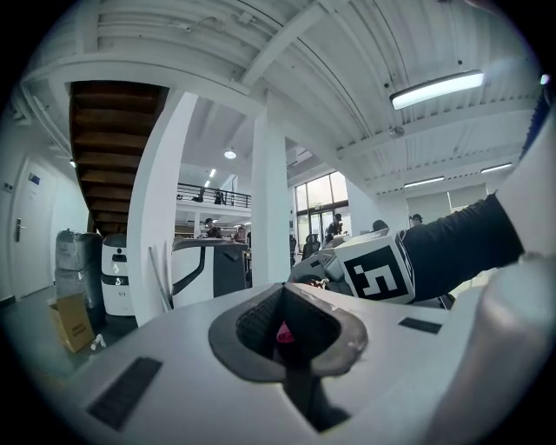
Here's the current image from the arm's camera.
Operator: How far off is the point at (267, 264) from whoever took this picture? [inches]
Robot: 34.3 in
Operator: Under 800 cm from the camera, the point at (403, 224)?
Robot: Yes
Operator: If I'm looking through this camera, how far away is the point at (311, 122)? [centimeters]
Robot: 157.9 cm
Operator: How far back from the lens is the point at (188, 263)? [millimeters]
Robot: 940 mm
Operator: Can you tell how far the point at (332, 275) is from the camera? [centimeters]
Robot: 13.9 cm
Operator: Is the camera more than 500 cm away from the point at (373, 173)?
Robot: No
